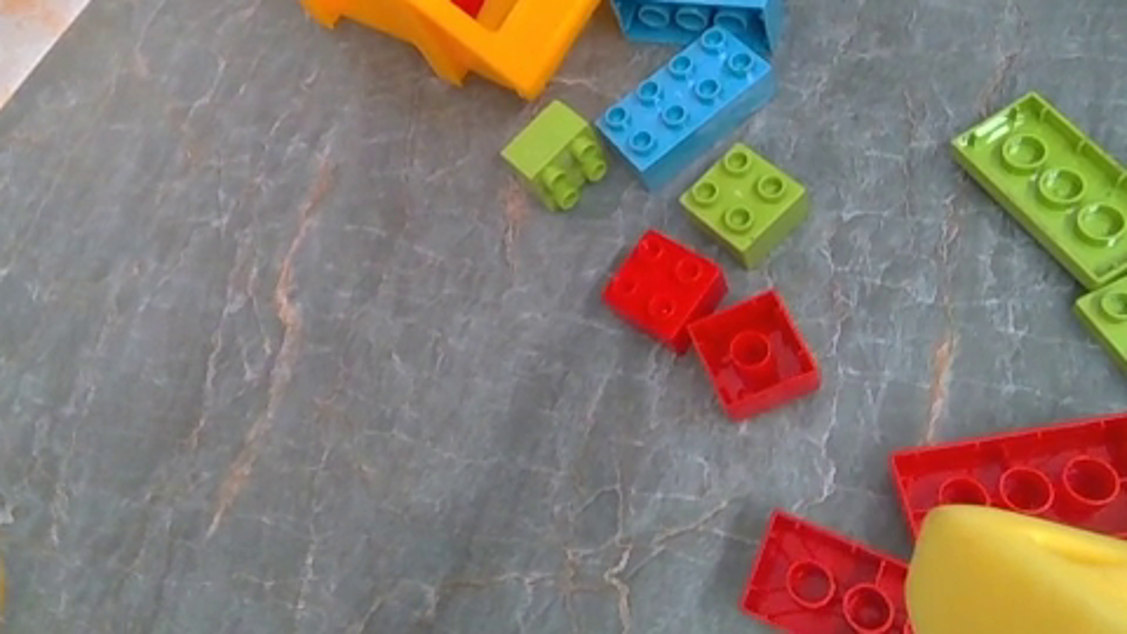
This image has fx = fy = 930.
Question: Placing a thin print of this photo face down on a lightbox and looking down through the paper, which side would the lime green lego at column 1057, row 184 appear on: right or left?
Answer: Left.

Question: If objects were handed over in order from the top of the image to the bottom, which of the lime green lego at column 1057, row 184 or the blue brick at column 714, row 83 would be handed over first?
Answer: The blue brick.

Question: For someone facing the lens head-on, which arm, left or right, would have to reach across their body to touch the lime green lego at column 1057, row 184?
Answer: Right.

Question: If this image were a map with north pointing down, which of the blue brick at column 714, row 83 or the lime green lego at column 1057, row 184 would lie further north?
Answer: The lime green lego.

